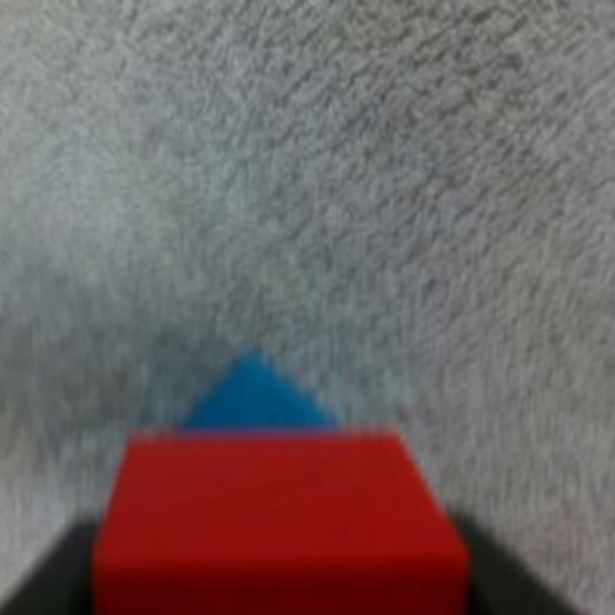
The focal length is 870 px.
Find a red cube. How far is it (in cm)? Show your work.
Pixel: (280, 554)
Endpoints: (93, 561), (466, 561)
Size in the image = 466 - 93 = 373 px
Actual size ~ 4.2 cm
Distance = focal length * actual size / size in the image = 870 * 4.2 / 373 = 9.8 cm
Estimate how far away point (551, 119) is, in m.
0.178
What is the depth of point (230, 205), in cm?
18.2
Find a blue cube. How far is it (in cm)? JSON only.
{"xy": [248, 400], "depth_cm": 18.4}
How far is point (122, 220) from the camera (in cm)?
18.4
